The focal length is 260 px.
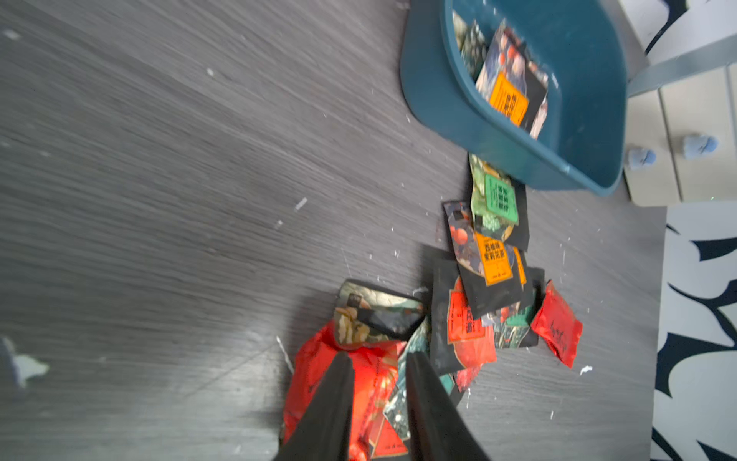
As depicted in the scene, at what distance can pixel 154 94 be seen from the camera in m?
0.126

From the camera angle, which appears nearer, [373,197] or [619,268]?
[373,197]

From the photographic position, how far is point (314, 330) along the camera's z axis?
0.536 feet

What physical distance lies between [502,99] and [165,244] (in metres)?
0.247

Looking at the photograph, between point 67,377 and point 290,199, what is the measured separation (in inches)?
4.73

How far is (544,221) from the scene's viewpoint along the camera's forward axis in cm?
30.4

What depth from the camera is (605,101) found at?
10.77 inches

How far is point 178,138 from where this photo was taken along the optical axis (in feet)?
0.429

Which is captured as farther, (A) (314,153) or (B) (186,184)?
(A) (314,153)

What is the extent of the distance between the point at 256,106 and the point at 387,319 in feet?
0.498

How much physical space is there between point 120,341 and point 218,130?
4.16 inches

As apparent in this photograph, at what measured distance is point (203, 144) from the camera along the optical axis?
0.136m

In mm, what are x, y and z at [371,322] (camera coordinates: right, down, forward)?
(0, 63, 176)

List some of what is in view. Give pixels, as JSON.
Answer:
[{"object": "crumpled red sachet", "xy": [318, 371]}]

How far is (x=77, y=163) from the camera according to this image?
0.113 m

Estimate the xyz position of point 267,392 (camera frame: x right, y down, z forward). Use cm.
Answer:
(-6.1, 9.1, 14.9)

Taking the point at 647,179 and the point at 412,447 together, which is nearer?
the point at 412,447

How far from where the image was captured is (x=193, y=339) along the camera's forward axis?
132 millimetres
